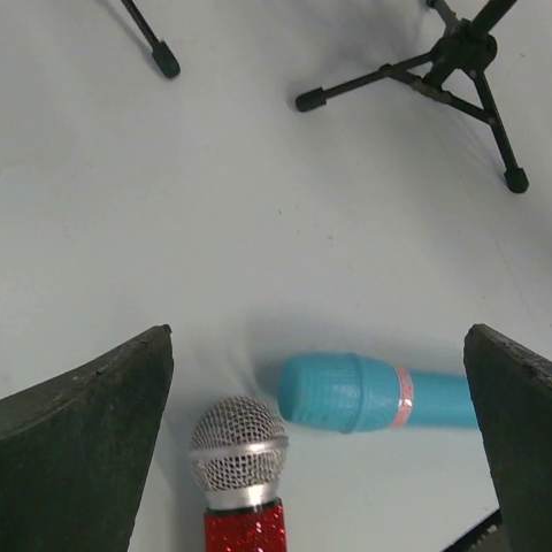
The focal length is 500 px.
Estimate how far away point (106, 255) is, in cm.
28.1
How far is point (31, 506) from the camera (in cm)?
7.8
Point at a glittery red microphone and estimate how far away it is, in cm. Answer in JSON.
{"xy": [237, 478], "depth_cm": 22.8}
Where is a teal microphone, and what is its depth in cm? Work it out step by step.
Location: (363, 393)
Endpoints: (378, 359), (378, 429)
Span in pixels = 429 − 359 = 70 px
Physical span ≈ 3.8 cm
Depth = focal length × physical span ÷ span in pixels = 500 × 3.8 ÷ 70 = 27.1 cm
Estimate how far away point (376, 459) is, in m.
0.30
